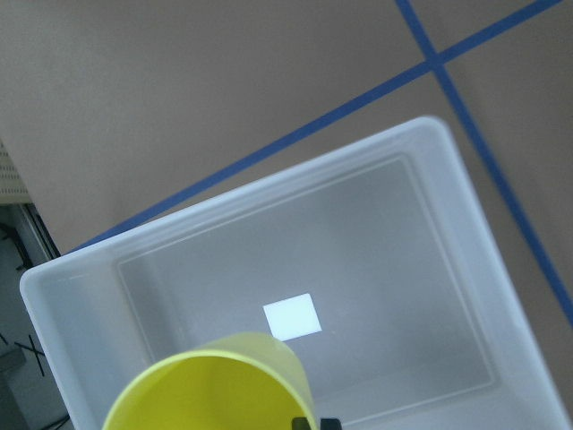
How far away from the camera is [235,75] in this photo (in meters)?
0.372

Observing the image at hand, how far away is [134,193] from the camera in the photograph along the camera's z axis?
393mm

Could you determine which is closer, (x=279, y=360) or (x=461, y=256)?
(x=279, y=360)

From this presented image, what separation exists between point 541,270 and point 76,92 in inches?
17.49

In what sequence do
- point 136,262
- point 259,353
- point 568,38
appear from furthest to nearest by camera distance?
point 136,262 → point 568,38 → point 259,353

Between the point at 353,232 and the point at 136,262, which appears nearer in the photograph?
the point at 353,232

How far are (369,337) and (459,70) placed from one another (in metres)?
0.237

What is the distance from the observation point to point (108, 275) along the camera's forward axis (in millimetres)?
397

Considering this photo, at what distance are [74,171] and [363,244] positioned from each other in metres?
0.283

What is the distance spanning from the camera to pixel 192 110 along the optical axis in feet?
1.246

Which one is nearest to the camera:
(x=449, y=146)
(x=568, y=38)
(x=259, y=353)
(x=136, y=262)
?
(x=259, y=353)

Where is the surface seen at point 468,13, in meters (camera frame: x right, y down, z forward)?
(0.148, -0.166, 0.338)

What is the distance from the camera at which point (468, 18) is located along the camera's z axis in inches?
13.33

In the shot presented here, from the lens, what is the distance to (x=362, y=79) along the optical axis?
0.354 m

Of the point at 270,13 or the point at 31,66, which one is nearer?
the point at 270,13

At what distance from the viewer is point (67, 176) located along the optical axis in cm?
40.4

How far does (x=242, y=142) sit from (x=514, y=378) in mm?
292

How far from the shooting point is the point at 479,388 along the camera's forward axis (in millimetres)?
351

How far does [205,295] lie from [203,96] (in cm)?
18.2

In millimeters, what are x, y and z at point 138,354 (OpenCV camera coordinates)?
(-142, 131, 398)

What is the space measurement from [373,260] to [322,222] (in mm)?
55

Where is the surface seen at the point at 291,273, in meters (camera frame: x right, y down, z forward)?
(0.004, 0.050, 0.371)

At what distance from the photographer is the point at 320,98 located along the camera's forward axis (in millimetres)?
360
